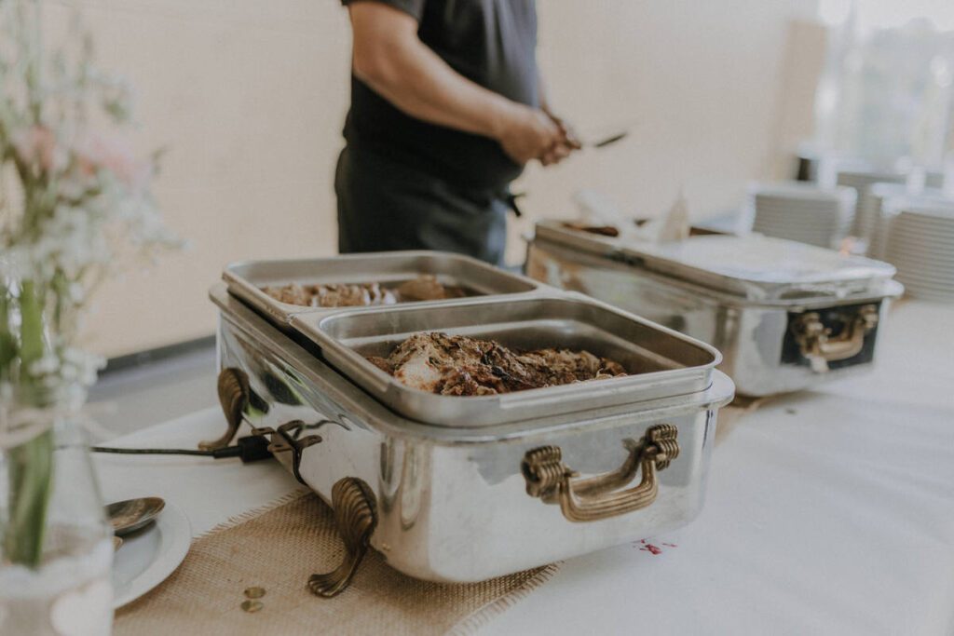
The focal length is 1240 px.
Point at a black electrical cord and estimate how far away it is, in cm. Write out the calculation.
Position in the image: (238, 450)
Endpoints: (91, 450), (267, 450)
Apparent size = 267 − 91 = 176 px
Actual size ≈ 17.4 cm
Distance from the camera = focal length × actual size / apparent size = 1240 × 17.4 / 176 = 122.6 cm
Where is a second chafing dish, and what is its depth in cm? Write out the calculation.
Position in the image: (736, 299)
Endpoints: (529, 252), (879, 330)
Apparent size = √((879 − 529)² + (330 − 252)²) = 359 px
Actual size ≈ 43.5 cm
Distance from the camera = focal length × actual size / apparent size = 1240 × 43.5 / 359 = 150.3 cm
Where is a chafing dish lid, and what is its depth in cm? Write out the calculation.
Position in the image: (737, 264)
Endpoints: (539, 236), (888, 278)
Apparent size = √((888 − 539)² + (278 − 236)²) = 352 px
Actual size ≈ 43.7 cm
Distance from the camera = focal length × actual size / apparent size = 1240 × 43.7 / 352 = 153.9 cm
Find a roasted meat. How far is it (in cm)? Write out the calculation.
Position in the image: (486, 365)
Endpoints: (368, 359), (624, 371)
Apparent size = √((624 − 368)² + (371 − 359)²) = 256 px
Actual size ≈ 23.6 cm
Distance from the camera = focal length × actual size / apparent size = 1240 × 23.6 / 256 = 114.3 cm
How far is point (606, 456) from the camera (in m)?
1.026
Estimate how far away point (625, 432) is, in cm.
103.1
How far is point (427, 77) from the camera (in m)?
1.659
